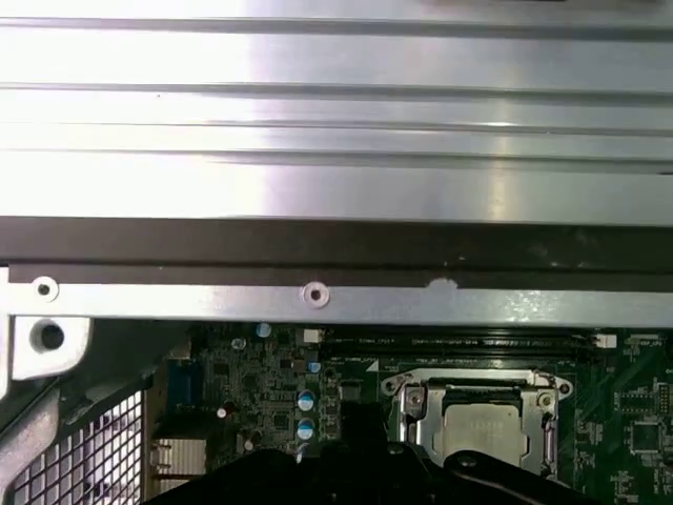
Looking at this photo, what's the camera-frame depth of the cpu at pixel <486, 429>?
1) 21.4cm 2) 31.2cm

1)

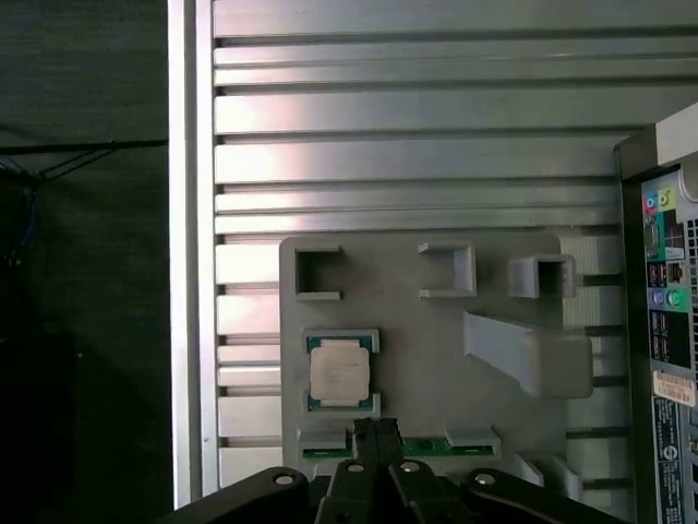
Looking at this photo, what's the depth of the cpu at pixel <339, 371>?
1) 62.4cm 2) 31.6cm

2)

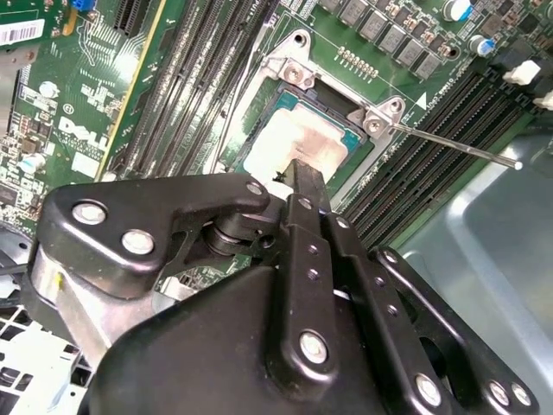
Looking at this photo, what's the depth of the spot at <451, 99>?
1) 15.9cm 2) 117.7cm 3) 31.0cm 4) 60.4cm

1)

